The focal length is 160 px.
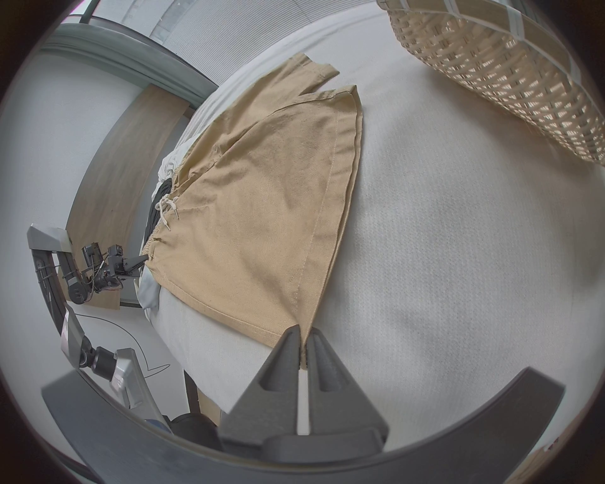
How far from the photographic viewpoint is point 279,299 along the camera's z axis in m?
0.127

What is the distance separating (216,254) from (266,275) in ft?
0.304

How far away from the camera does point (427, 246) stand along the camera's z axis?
0.273 ft

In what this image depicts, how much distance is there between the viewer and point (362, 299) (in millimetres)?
99

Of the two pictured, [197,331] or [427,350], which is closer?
[427,350]

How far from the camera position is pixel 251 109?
25.6 cm

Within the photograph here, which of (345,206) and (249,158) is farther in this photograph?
(249,158)

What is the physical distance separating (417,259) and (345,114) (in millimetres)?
139

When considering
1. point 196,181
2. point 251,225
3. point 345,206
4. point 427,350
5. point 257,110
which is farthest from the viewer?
point 196,181

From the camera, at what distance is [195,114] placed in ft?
2.797

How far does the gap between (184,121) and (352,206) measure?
157.4 centimetres

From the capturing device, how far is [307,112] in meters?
0.144

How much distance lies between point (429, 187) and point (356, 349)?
0.117 meters

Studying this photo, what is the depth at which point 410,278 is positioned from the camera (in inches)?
3.37

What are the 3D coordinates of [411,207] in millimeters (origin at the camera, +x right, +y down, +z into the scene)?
(71, -22, 92)

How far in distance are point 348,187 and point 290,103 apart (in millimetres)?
135

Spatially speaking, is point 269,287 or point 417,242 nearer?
point 417,242

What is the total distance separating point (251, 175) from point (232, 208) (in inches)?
1.84

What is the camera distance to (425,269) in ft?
0.267

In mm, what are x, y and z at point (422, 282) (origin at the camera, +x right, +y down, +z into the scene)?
(71, 23, 81)

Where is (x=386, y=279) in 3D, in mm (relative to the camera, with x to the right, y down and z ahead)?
(53, 23, 94)

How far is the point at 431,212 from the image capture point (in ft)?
0.275

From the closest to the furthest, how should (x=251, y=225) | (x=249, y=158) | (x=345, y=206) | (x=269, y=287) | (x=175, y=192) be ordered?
1. (x=345, y=206)
2. (x=269, y=287)
3. (x=251, y=225)
4. (x=249, y=158)
5. (x=175, y=192)
